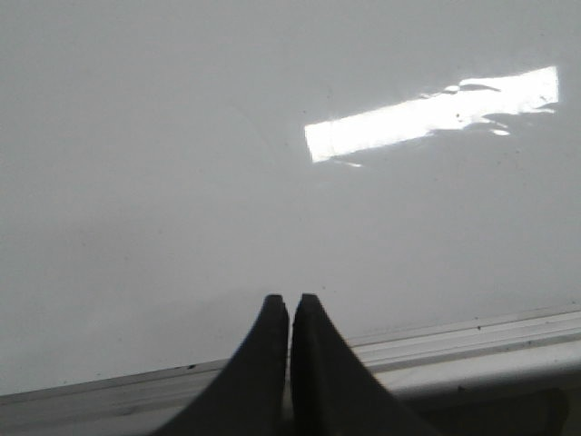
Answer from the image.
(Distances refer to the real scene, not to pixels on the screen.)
> Any idea how far pixel (497, 393) is from pixel (376, 401)? Answer in a sentence.
It's about 12.7 cm.
> Give me the depth of pixel (419, 95). Tell me briefly.
Depth: 21.6 cm.
> At what distance from the camera does pixel (440, 14) appear? Tell me briefly.
About 22.3 cm from the camera.
